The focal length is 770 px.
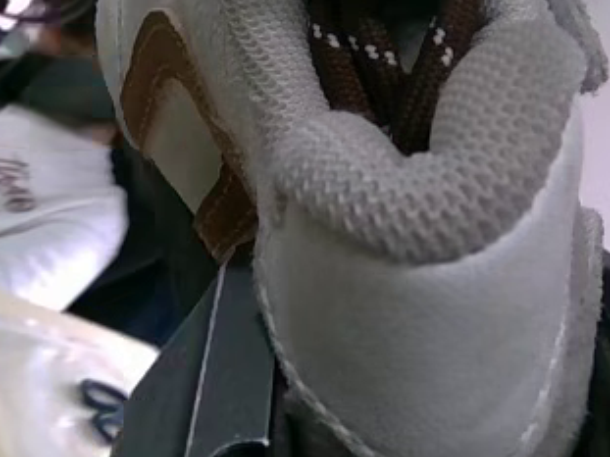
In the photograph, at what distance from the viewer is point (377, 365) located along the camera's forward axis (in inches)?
2.40

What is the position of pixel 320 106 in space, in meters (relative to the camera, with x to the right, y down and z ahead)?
(0.001, -0.011, 0.069)

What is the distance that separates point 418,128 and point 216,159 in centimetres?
3.0

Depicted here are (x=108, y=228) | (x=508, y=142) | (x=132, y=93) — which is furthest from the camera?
(x=108, y=228)

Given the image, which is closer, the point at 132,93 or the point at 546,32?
the point at 546,32

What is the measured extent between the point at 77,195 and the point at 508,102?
1.032 m

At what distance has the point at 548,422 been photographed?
0.219 feet

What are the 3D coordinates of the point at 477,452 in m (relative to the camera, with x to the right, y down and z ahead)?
(0.015, 0.019, 0.064)

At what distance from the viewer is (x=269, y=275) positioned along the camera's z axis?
67mm

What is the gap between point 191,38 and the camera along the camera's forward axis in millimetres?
80

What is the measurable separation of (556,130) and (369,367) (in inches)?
0.97

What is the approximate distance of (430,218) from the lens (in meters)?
0.056

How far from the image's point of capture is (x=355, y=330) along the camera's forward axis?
0.199 ft

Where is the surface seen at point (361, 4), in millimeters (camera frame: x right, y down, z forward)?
(6, -22, 75)

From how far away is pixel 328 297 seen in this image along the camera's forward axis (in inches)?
2.40

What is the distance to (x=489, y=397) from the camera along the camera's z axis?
0.204ft

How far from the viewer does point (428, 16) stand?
76mm

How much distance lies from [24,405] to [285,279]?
0.634 m

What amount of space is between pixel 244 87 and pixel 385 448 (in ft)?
0.113

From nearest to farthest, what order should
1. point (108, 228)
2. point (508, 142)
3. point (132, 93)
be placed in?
point (508, 142) < point (132, 93) < point (108, 228)

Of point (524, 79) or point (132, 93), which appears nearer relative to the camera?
point (524, 79)

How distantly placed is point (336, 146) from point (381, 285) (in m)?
0.012

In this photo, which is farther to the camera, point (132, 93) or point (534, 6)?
point (132, 93)
